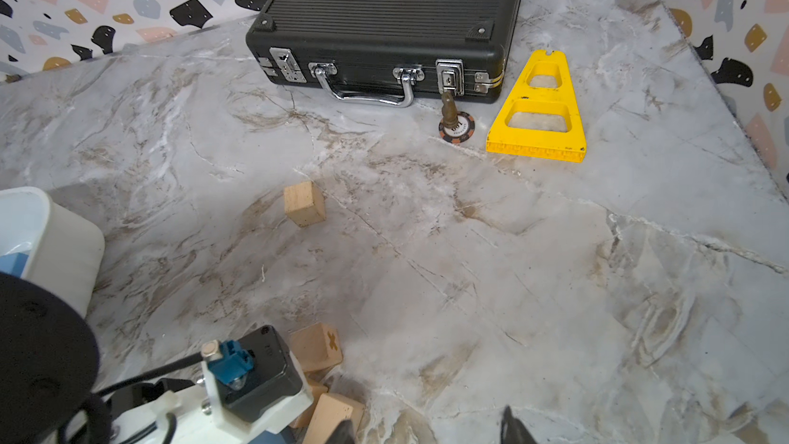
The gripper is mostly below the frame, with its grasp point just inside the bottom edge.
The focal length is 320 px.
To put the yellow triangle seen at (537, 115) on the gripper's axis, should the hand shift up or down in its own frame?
Up.
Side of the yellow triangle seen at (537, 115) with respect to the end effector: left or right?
Right.
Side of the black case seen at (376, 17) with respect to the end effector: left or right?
Left.
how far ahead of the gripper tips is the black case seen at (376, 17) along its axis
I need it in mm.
353mm.
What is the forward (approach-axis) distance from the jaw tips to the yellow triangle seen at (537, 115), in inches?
12.1in.
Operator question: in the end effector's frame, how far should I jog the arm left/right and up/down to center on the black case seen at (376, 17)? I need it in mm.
Left: 61mm, up: 148mm.
